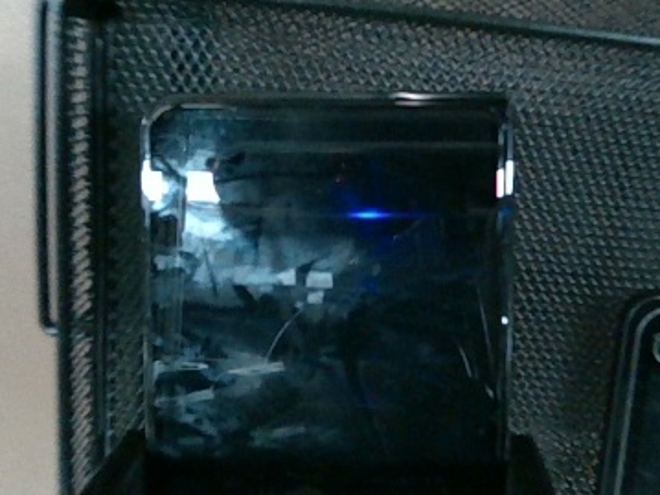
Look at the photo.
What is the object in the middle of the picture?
It is a dark, glossy, flat object with rounded top corners that looks like a phone.
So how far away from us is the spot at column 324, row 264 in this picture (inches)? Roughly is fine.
Approx. 6 inches
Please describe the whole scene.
A dark, shiny, phone-like object fills the middle of the view, with smudges and bright reflections across its surface. Behind it is a black mesh tray or basket, and part of another dark object with a rounded corner shows at the right edge. A plain pale surface is visible on the far left.
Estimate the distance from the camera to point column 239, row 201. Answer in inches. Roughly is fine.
Approx. 6 inches
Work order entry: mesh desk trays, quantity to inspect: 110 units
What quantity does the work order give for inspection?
The work order gives a quantity of 110 units to inspect.
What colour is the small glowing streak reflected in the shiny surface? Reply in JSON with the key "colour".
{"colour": "blue"}
